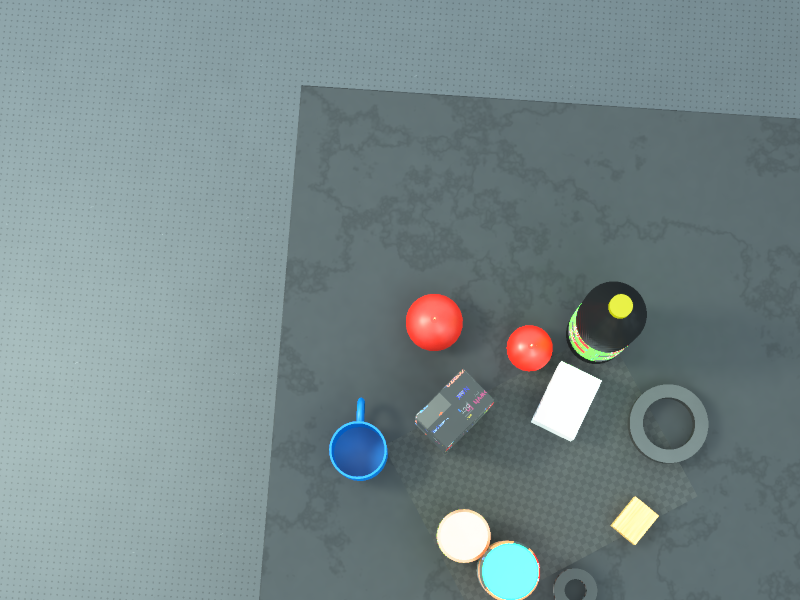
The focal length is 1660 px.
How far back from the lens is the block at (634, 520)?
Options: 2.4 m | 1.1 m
2.4 m
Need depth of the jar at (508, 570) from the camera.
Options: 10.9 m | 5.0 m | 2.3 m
2.3 m
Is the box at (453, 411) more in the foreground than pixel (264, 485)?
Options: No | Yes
Yes
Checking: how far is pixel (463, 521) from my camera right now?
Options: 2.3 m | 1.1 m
2.3 m
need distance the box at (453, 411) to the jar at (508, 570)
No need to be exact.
0.2 m
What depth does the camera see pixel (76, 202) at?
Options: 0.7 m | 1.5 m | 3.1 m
3.1 m
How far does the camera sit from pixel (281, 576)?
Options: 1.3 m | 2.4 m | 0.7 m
2.4 m
